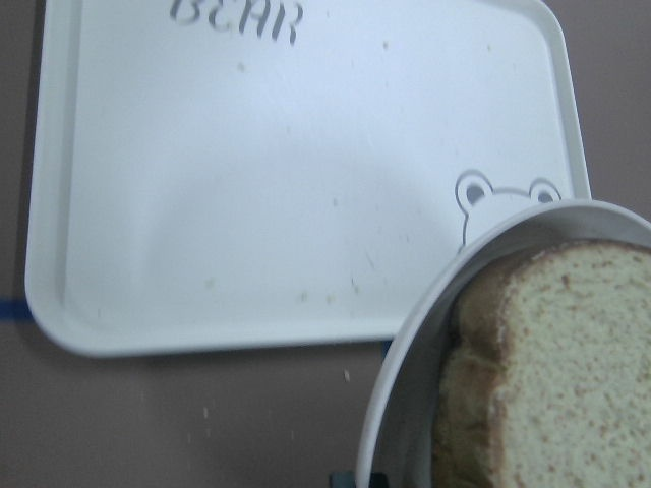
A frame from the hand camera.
Input: what is distance of the spot at pixel (187, 123) to the camera
(in inches) Use a full sentence.
Output: The spot at pixel (187, 123) is at a depth of 10.5 inches.
Input: Depth-wise, which is further back, the spot at pixel (495, 332) or the spot at pixel (389, 233)? Use a full sentence.
Output: Of the spot at pixel (495, 332) and the spot at pixel (389, 233), the one sitting further away is the spot at pixel (389, 233).
Input: how far away is the spot at pixel (9, 105) from the camera in this shot
(in inches) Use a full sentence.
Output: Looking through the camera, the spot at pixel (9, 105) is about 9.2 inches away.
Input: What's the spatial distance between the spot at pixel (239, 161) and the spot at pixel (9, 105)? (in inches) Use a full sentence.
Output: Taking depth into account, the spot at pixel (239, 161) and the spot at pixel (9, 105) are 4.6 inches apart.
Input: Which is closest to the camera between the spot at pixel (310, 43) and the spot at pixel (626, 376)? Use a full sentence.
Output: Between the spot at pixel (310, 43) and the spot at pixel (626, 376), the one closer to the camera is the spot at pixel (626, 376).
Input: I need to know: is the spot at pixel (239, 161) over 20 inches from the camera?
Output: no
